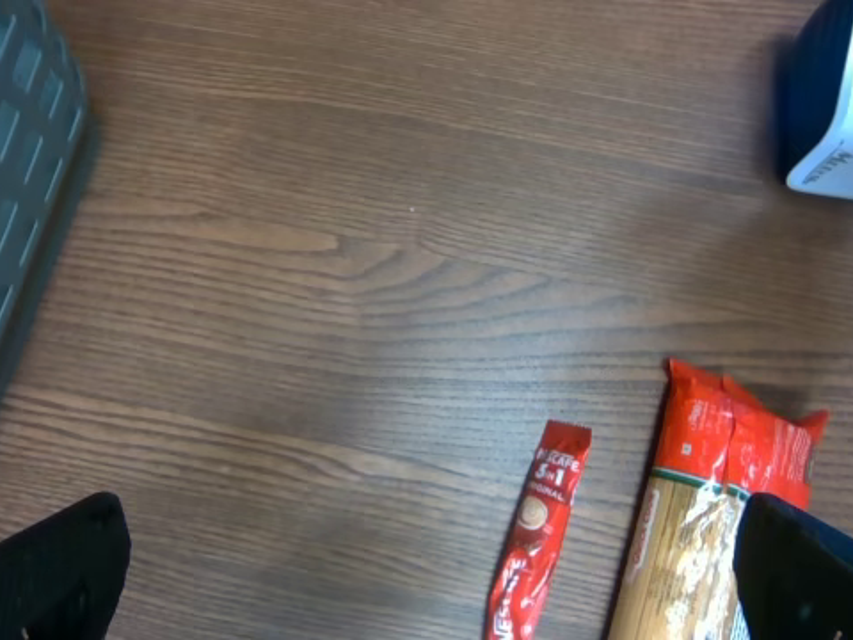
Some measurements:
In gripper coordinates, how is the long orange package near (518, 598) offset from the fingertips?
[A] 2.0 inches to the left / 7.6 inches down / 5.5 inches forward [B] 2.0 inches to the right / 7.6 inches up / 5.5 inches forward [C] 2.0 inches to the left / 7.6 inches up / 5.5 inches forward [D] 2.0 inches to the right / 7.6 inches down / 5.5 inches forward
D
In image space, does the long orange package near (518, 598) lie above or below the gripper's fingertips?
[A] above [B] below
B
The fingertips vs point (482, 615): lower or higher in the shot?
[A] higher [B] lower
A
